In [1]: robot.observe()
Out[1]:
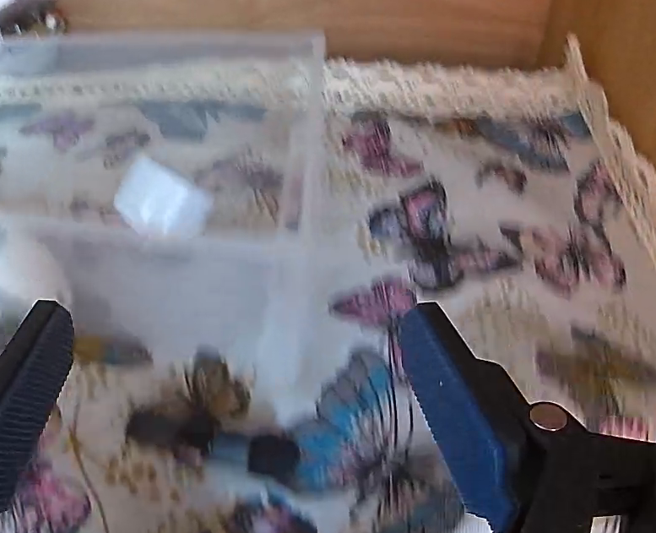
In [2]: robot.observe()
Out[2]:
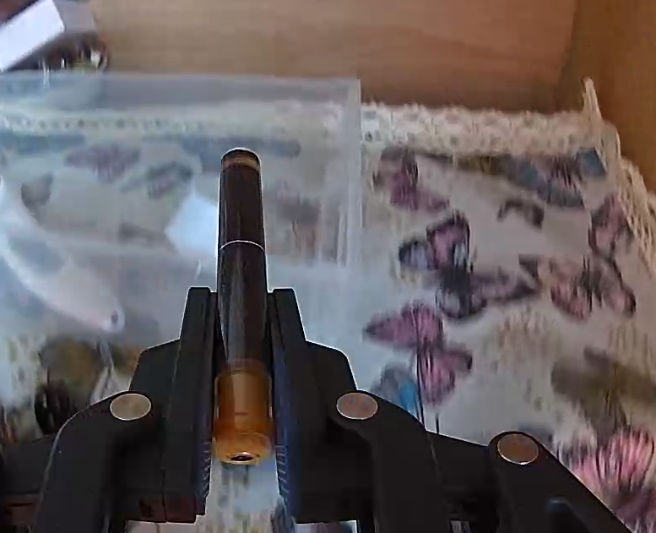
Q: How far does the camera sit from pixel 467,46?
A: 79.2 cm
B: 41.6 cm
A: B: 41.6 cm
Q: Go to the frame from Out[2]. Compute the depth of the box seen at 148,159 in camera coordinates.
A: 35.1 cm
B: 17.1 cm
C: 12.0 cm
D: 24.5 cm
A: A: 35.1 cm
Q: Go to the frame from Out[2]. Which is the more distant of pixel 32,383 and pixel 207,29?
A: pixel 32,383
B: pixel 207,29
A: B: pixel 207,29
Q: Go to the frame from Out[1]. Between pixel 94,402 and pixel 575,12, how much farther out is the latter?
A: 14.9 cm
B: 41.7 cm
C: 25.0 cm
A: A: 14.9 cm
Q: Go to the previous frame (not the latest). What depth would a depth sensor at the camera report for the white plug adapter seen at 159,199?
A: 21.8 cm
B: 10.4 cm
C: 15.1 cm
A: A: 21.8 cm
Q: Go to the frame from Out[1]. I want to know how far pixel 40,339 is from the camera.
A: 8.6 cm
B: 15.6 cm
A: A: 8.6 cm
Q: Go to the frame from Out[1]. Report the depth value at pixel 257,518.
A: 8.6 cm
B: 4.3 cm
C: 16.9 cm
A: C: 16.9 cm
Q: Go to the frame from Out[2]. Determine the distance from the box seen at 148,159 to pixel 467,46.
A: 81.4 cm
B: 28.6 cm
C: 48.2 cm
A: B: 28.6 cm
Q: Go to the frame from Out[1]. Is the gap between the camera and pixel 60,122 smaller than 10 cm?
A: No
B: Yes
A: A: No
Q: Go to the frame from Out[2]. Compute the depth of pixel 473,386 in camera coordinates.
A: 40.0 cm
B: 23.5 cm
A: B: 23.5 cm
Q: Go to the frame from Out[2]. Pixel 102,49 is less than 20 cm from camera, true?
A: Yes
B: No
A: B: No
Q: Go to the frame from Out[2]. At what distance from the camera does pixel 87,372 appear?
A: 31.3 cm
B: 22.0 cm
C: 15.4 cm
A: B: 22.0 cm
